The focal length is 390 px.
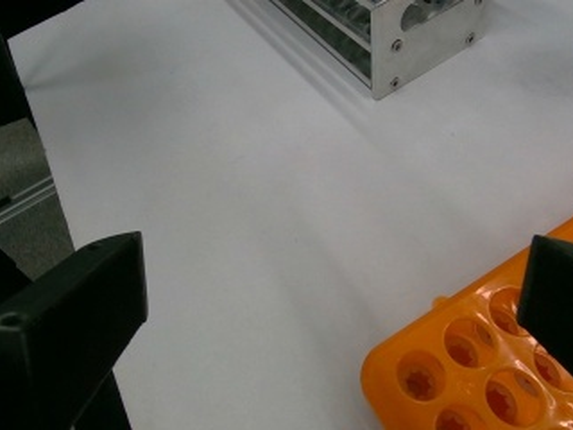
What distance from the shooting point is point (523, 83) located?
10.42 inches

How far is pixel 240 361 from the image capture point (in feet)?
0.694

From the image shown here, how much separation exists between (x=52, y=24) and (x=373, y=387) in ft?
1.639

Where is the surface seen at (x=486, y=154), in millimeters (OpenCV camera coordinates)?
(126, -38, 243)

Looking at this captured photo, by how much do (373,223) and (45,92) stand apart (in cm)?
34.1

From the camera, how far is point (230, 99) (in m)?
0.318

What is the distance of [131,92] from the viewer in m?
0.350

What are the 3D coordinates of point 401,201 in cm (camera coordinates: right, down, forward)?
(7.1, -0.8, 23.9)

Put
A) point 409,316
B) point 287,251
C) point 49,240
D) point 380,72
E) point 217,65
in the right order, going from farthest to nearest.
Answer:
1. point 49,240
2. point 217,65
3. point 380,72
4. point 287,251
5. point 409,316

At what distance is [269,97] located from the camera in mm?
310

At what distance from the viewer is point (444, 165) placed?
24.5 cm

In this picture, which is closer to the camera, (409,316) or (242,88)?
(409,316)

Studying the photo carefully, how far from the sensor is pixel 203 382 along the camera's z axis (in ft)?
0.689

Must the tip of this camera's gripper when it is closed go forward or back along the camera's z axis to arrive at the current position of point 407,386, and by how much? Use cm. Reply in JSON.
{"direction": "forward", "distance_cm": 3.5}

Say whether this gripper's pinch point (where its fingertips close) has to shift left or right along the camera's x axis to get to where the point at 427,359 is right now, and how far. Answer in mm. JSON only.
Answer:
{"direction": "right", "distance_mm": 44}

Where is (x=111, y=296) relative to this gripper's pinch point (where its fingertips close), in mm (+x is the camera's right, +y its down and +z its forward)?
(-45, 10, -34)

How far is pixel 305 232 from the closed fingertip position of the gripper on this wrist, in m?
0.131

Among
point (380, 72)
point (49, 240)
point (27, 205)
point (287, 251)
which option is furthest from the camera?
point (27, 205)

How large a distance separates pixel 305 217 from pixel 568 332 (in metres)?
0.179

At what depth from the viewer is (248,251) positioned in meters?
0.244

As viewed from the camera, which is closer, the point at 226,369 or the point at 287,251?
the point at 226,369

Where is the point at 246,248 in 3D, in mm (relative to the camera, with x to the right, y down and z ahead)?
(-25, 21, 246)

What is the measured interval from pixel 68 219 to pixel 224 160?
124 millimetres

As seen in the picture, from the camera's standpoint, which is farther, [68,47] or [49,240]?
[49,240]

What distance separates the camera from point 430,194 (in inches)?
9.32

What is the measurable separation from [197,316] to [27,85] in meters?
0.320
